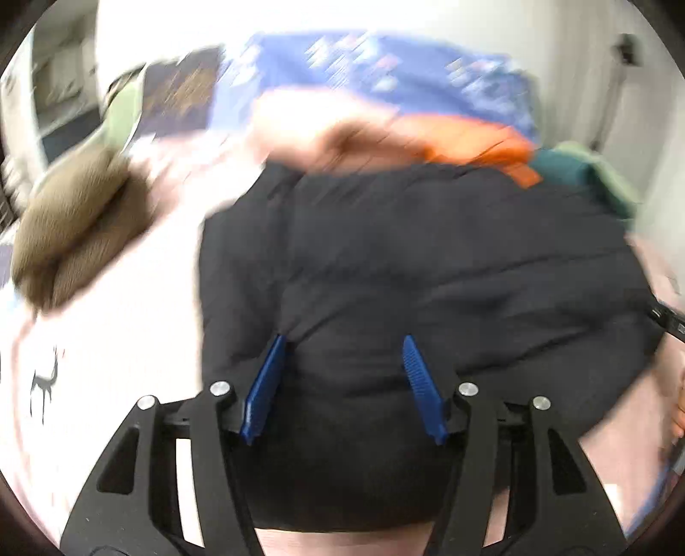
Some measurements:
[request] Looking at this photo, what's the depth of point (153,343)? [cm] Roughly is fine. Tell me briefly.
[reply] Point (153,343) appears at a camera distance of 15 cm.
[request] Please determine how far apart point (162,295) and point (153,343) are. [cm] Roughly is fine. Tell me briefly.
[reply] Point (162,295) and point (153,343) sit about 5 cm from each other.
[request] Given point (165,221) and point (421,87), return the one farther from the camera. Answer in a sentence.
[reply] Between point (165,221) and point (421,87), the object deeper in the scene is point (421,87).
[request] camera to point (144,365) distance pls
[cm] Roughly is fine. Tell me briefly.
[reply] The camera depth at point (144,365) is 14 cm.
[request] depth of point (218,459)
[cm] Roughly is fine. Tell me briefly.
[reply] Along the camera's viewing axis, point (218,459) is 5 cm out.
